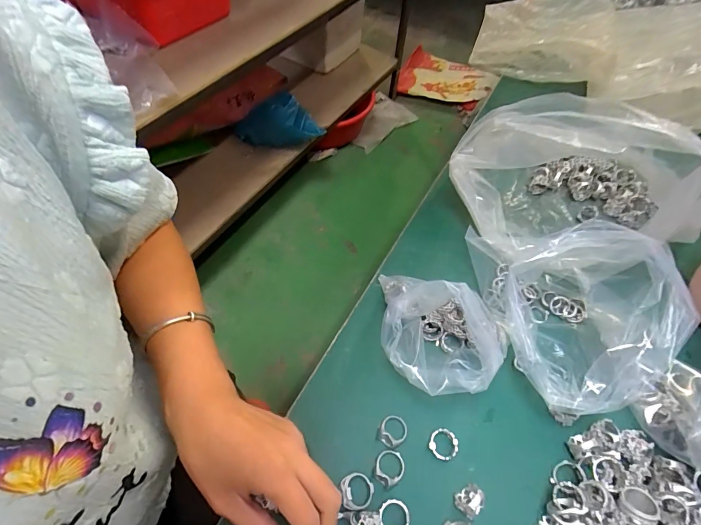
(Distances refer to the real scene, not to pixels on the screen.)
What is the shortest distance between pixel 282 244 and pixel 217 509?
1.02 m

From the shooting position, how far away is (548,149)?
35.3cm

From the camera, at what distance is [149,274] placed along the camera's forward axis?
12.64 inches

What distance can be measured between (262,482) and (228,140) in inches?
45.29

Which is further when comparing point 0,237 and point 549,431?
point 549,431

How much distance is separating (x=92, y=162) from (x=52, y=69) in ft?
0.15

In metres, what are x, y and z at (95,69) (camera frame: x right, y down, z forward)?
(-0.139, -0.105, 0.202)

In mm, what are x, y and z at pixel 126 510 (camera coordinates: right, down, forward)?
(-149, 165, 246)

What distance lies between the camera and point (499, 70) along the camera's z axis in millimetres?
632

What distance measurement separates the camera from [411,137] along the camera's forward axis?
147.1 centimetres

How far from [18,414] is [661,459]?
0.44 metres

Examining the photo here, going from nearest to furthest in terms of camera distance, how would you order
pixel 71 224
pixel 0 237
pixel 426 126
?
pixel 0 237 → pixel 71 224 → pixel 426 126

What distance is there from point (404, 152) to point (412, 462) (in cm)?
131.2

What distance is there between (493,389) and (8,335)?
1.145ft

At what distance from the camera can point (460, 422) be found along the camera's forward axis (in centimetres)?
32.7

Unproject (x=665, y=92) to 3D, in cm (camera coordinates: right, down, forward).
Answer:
(44.6, -24.1, 52.6)

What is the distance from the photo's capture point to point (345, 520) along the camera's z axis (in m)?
0.28

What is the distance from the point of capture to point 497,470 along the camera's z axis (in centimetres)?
31.1

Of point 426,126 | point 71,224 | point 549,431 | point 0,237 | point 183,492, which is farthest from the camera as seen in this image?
point 426,126

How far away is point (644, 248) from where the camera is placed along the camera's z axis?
0.997 ft

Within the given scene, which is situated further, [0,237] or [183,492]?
[183,492]

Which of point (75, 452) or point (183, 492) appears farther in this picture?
point (183, 492)

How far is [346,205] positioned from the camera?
1.39m
